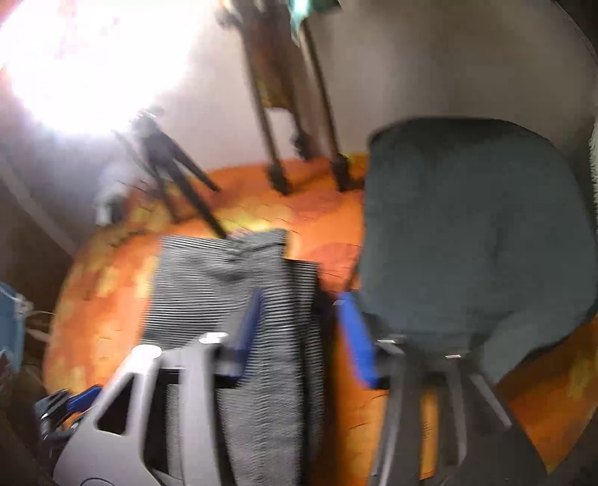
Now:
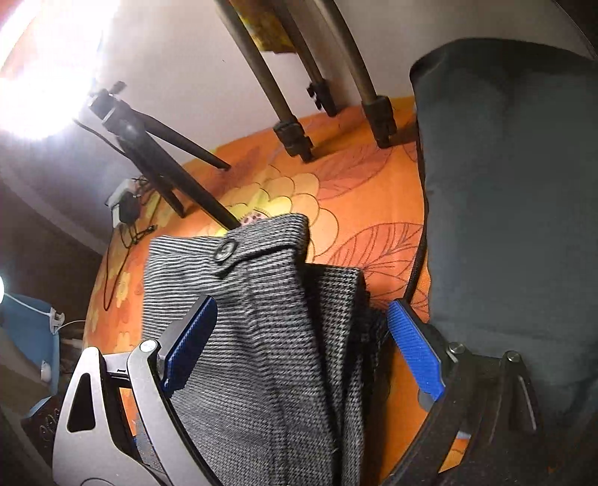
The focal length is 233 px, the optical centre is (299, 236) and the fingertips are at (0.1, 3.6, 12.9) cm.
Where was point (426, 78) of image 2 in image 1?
[379, 146]
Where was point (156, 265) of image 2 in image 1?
[173, 257]
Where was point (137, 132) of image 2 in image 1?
[165, 152]
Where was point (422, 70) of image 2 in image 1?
[378, 140]
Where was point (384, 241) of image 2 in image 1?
[333, 255]
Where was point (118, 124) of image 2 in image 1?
[154, 143]
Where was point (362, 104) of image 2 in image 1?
[330, 158]
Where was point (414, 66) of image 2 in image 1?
[373, 137]
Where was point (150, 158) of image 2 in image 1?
[170, 174]
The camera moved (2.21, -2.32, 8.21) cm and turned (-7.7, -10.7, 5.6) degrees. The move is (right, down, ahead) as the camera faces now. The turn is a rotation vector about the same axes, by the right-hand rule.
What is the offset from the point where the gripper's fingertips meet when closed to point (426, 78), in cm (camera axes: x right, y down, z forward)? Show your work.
Match in image 1: (379, 146)
Lens distortion: too large to triangulate
Depth by eye ≈ 13.7 cm
Right of the camera ≈ 10.5 cm
Down from the camera ≈ -13.1 cm
Offset = (right, down, depth) - fingertips = (10.5, -13.1, 13.7) - (0.1, 3.6, 12.9) = (10.4, -16.7, 0.8) cm
Between the fingers? no
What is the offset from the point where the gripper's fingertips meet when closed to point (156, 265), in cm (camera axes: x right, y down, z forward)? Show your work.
Match in image 1: (173, 257)
Lens distortion: large, but it has little effect on this depth
Without the rotation = (173, 257) rotated by (7.7, 10.7, -5.6) degrees = (226, 234)
Disparity in x = 226 - 156 = 70 px
Pixels from centre = 226 - 299 = -73 px
Depth = (focal length · move right - pixels from centre · move ahead) / disparity = (233 · 2.21 - (-73) · 8.21) / 70 = (514.93 - (-599.33)) / 70 = 1114.26 / 70 = 15.9 cm
Right of the camera ≈ -11.4 cm
Down from the camera ≈ 2.3 cm
Offset = (right, down, depth) - fingertips = (-11.4, 2.3, 15.9) - (0.1, 3.6, 12.9) = (-11.5, -1.3, 3.0) cm
Between the fingers? no
